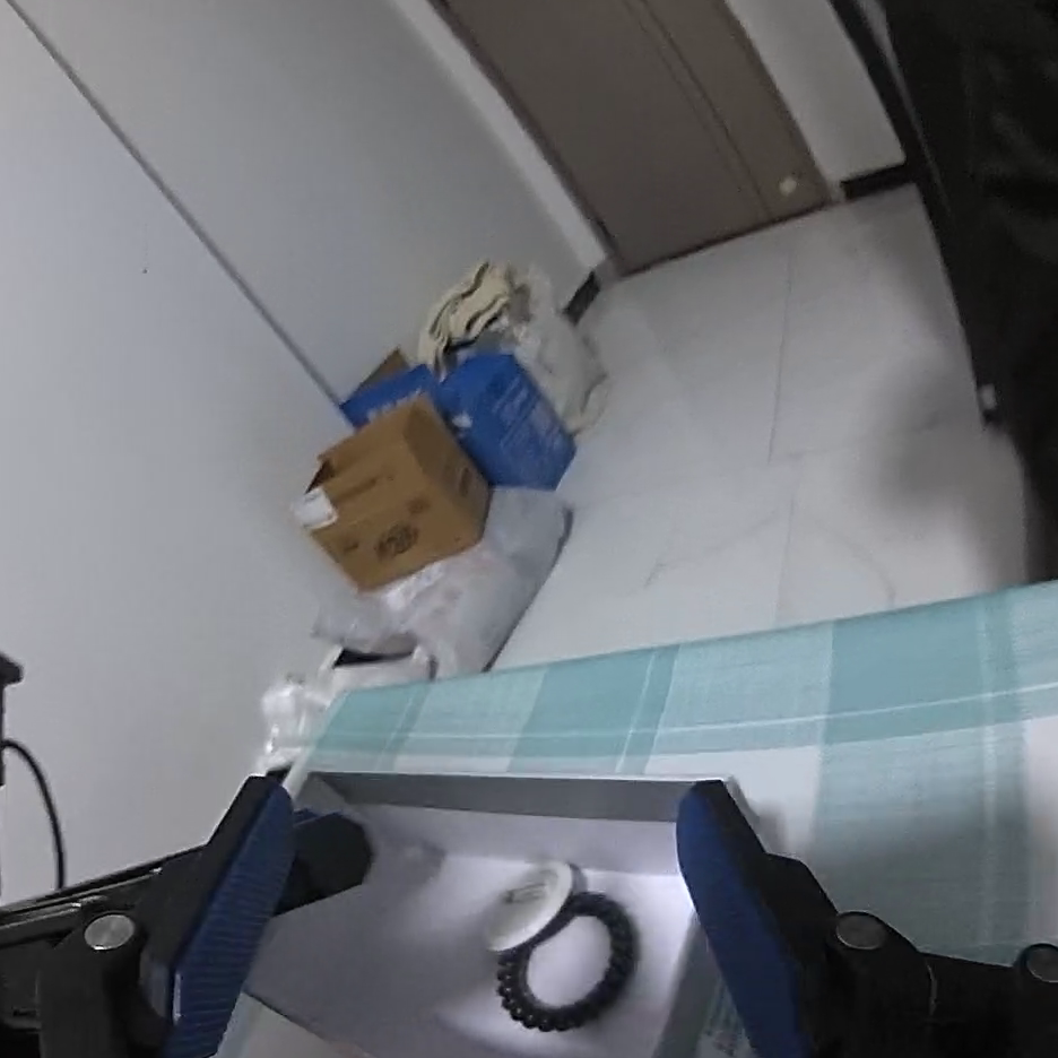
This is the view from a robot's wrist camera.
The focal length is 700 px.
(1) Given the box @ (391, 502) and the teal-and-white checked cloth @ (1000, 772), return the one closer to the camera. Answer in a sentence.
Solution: Between the box @ (391, 502) and the teal-and-white checked cloth @ (1000, 772), the lens is nearest to the teal-and-white checked cloth.
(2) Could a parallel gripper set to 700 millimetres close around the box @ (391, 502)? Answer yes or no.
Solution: Yes.
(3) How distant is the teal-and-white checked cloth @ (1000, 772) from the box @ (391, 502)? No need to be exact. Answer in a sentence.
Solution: A straight line from the box @ (391, 502) to the teal-and-white checked cloth @ (1000, 772) would be 103 centimetres long.
